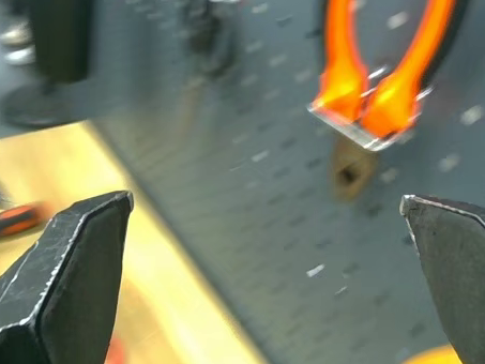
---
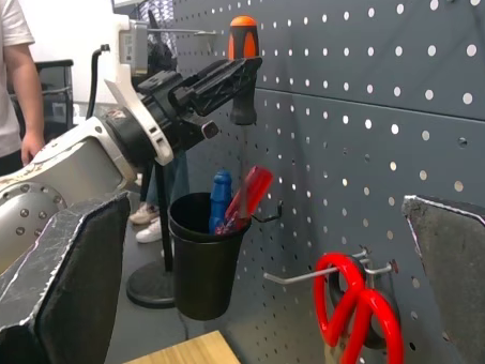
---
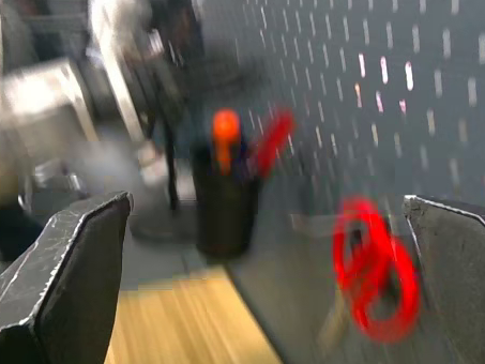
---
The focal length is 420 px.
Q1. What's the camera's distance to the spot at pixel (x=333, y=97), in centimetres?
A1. 34.2 cm or so.

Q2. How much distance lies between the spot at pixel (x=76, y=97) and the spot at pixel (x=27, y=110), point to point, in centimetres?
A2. roughly 3.4 cm

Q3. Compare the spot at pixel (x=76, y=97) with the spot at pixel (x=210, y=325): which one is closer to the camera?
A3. The spot at pixel (x=76, y=97) is nearer.

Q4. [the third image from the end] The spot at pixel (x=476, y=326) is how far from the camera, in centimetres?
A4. Approximately 8.0 cm.

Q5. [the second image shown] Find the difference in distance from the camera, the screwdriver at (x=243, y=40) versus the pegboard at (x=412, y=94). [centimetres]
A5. Depth difference is 11.8 cm.

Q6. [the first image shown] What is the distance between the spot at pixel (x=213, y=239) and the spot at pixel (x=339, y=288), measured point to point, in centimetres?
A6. It comes to 17.3 cm.

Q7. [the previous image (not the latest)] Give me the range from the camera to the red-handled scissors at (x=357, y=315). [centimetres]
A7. Looks like 30.3 cm.

